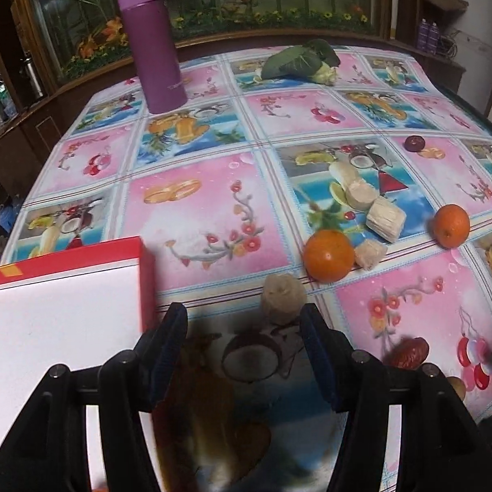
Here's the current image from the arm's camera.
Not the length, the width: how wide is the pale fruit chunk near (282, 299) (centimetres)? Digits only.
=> 2.6
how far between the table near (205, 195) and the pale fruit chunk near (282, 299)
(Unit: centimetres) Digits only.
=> 11.4
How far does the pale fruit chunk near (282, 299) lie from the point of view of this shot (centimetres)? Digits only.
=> 13.2
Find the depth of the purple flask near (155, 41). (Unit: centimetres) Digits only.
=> 23.3
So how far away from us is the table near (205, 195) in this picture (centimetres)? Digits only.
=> 20.5
